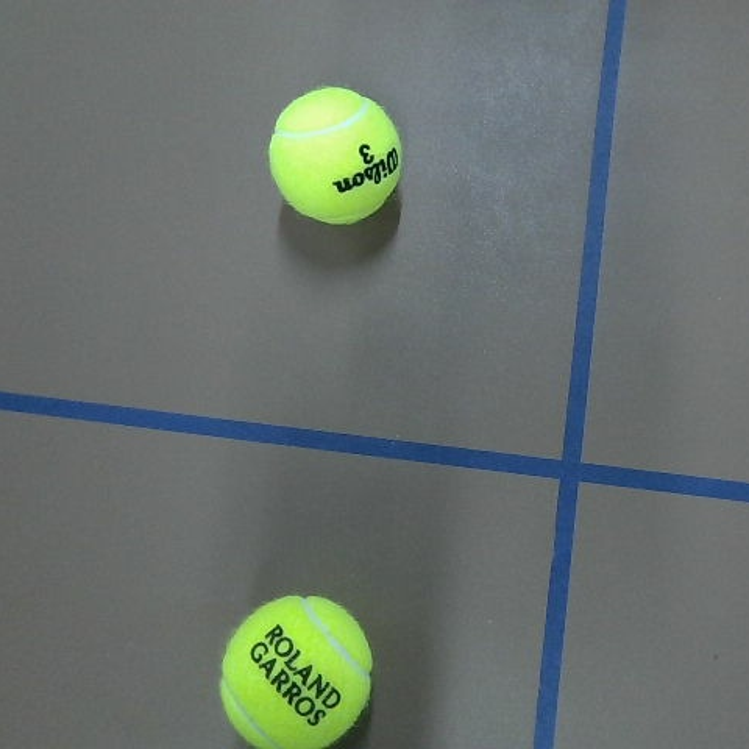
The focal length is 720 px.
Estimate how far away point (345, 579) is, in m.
0.38
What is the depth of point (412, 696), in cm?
36.8
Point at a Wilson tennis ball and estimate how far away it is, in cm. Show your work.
Location: (333, 144)
Edge pixels: (334, 88), (334, 223)
Apparent size = 223 − 88 = 135 px
Actual size ≈ 6.8 cm
Distance from the camera = focal length × actual size / apparent size = 720 × 6.8 / 135 = 36.3 cm
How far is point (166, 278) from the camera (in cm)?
41.2
